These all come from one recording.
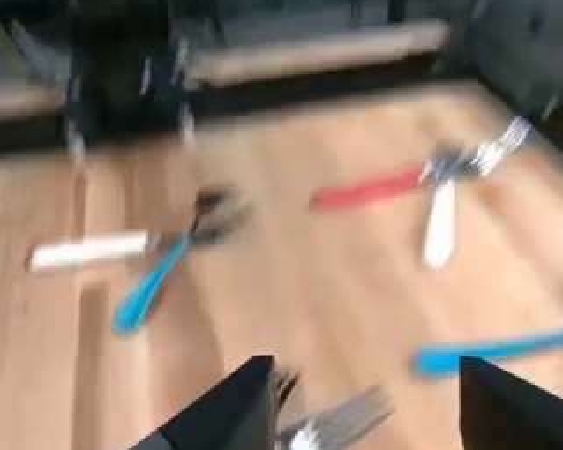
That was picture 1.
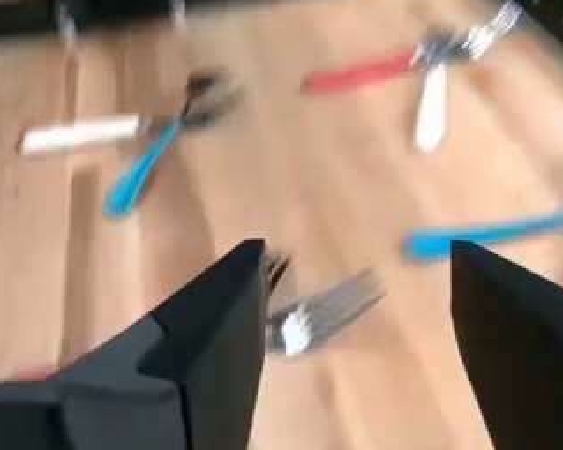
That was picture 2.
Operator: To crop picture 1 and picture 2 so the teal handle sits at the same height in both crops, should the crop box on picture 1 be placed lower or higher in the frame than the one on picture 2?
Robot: lower
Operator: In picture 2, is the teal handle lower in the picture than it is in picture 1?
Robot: no
